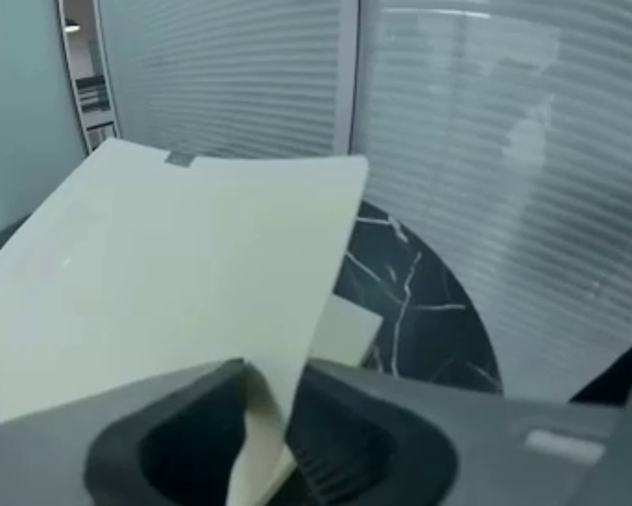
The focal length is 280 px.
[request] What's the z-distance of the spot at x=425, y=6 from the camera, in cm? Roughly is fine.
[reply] 33
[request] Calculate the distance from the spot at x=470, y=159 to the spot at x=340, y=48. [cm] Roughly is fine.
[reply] 28
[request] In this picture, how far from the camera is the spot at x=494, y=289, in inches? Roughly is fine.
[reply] 20
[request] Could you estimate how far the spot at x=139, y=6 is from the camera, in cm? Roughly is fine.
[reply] 56
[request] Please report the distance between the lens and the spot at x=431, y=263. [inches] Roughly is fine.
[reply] 15
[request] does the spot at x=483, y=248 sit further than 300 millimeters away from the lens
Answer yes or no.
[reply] Yes
